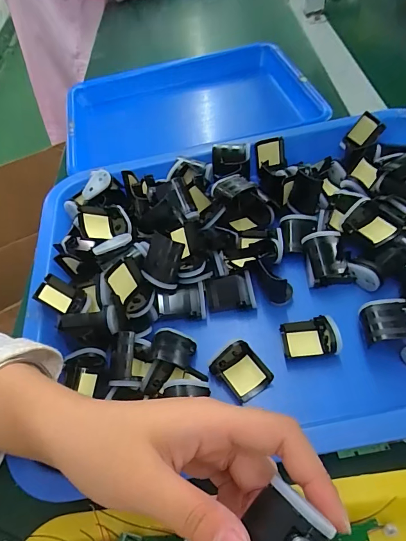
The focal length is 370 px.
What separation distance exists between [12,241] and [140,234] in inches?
27.49

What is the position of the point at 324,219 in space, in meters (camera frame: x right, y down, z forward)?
(0.118, -0.047, 0.361)

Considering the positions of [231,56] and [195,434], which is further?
[231,56]

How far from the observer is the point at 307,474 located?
0.454ft

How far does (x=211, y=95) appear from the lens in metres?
0.637

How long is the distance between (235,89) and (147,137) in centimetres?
17.3

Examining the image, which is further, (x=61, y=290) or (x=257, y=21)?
(x=257, y=21)

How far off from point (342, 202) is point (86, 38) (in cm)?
95.0

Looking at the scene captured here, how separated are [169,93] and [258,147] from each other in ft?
0.910

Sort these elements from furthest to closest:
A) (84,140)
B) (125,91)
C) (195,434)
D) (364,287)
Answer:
(84,140) → (125,91) → (364,287) → (195,434)

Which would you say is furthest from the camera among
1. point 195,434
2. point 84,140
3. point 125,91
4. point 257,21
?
point 257,21

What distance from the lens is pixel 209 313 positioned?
12.88 inches

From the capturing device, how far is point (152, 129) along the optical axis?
677 millimetres

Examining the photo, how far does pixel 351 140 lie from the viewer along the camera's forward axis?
418 millimetres

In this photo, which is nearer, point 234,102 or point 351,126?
point 351,126

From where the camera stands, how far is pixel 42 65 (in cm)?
115.3

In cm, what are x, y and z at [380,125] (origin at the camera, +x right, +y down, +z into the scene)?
(19.6, -15.7, 42.0)

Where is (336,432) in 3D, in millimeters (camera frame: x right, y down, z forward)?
(82, 101, 216)

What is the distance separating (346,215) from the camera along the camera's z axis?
13.58 inches

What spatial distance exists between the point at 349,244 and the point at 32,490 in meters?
0.315

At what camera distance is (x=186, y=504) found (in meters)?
0.133

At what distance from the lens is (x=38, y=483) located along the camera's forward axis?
8.64 inches

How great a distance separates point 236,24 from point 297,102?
0.477 meters
